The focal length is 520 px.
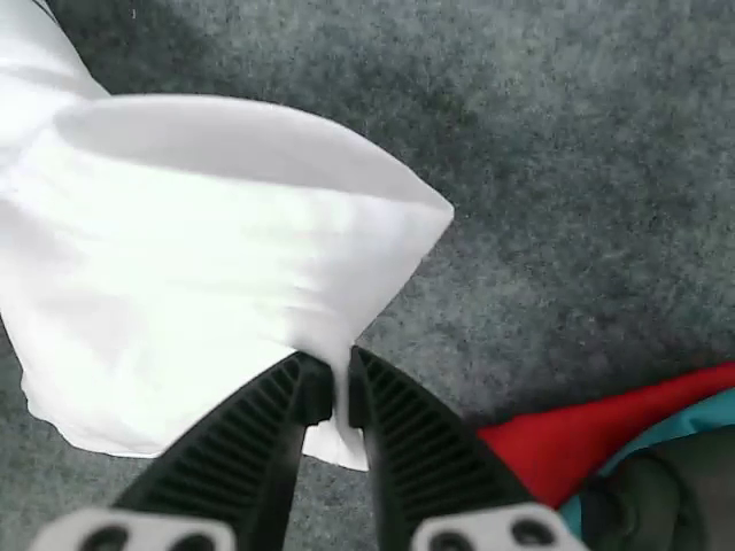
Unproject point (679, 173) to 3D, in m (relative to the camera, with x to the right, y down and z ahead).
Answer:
(0.132, -0.045, 0.229)

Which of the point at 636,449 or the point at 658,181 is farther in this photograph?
the point at 658,181

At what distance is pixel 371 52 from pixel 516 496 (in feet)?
0.594

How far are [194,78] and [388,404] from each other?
16.4 centimetres

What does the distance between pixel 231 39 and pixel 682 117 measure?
192mm

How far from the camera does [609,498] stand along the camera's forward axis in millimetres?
176

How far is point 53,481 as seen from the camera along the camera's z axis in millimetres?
243

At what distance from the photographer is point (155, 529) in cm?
7.2

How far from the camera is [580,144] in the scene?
224mm

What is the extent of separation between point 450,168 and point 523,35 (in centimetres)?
6.0

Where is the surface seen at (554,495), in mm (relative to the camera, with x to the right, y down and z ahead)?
(72, 90, 214)

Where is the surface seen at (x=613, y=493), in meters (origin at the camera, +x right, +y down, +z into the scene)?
(0.079, 0.073, 0.175)

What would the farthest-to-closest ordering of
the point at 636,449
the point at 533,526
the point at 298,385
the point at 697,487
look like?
the point at 636,449 > the point at 697,487 > the point at 298,385 > the point at 533,526

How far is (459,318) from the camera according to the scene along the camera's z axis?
0.238 m

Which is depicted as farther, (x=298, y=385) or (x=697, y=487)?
(x=697, y=487)

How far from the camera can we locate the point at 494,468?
89 mm

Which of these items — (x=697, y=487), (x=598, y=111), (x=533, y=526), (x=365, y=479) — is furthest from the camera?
(x=365, y=479)

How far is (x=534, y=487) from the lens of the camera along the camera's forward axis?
0.215 metres

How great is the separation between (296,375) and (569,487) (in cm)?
15.1

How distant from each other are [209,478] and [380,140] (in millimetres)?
162

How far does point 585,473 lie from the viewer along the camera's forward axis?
216mm

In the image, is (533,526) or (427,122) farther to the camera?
(427,122)

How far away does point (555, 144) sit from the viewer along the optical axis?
0.223 m
